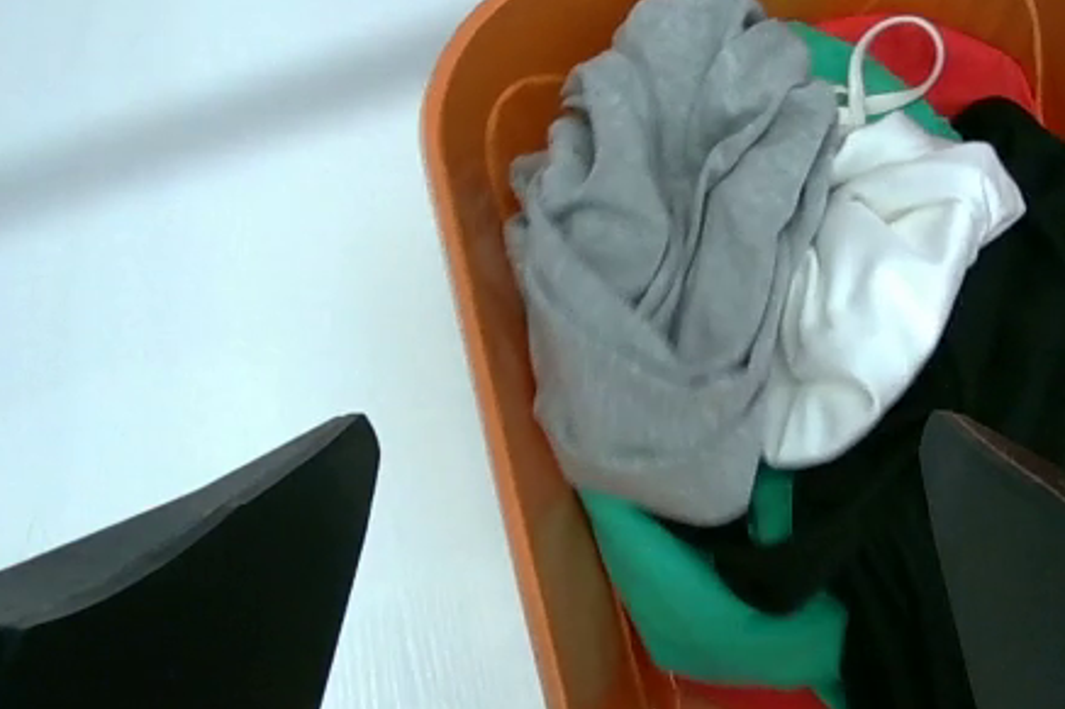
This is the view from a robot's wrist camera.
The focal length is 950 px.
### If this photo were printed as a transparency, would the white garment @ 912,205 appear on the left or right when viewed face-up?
Right

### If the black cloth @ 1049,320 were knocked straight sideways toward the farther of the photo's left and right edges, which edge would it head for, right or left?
Left

